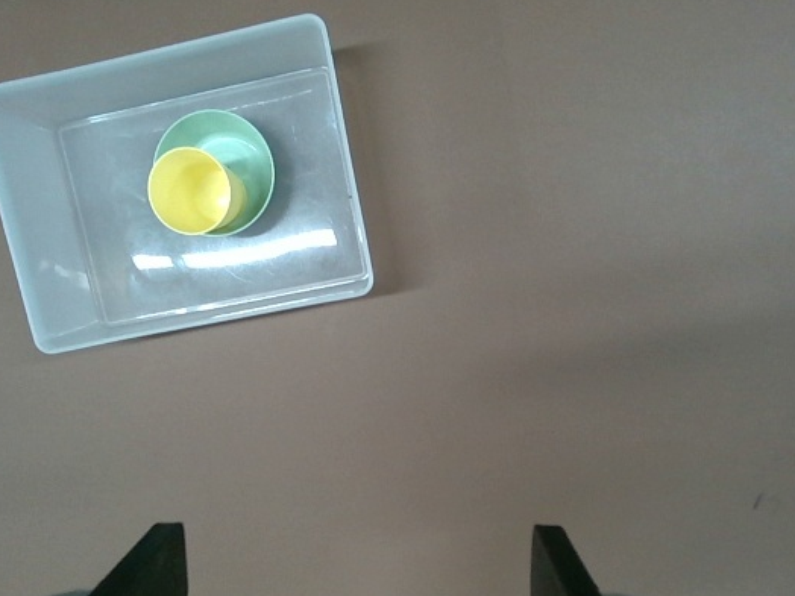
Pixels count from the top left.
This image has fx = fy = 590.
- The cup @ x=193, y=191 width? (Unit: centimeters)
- 7.3 cm
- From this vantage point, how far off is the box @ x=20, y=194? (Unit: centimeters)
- 54.5 cm
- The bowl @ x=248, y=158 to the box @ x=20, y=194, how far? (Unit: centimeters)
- 21.4 cm
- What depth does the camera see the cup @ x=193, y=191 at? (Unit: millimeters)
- 539 mm
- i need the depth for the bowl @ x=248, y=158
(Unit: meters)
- 0.602 m
